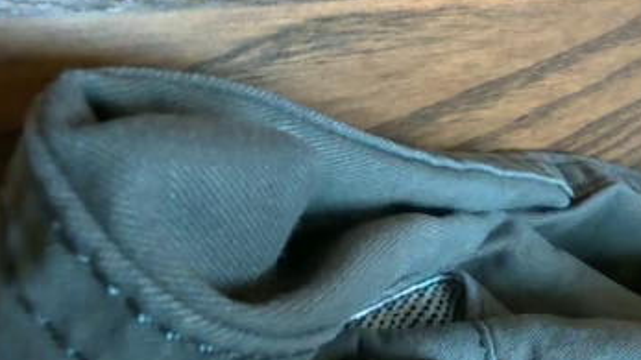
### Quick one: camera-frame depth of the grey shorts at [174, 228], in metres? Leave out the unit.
0.062

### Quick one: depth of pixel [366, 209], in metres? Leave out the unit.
0.090

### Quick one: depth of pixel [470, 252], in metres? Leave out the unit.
0.105

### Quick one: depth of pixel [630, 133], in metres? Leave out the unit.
0.150

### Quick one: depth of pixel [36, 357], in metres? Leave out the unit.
0.059

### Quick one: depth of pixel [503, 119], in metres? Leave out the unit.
0.114

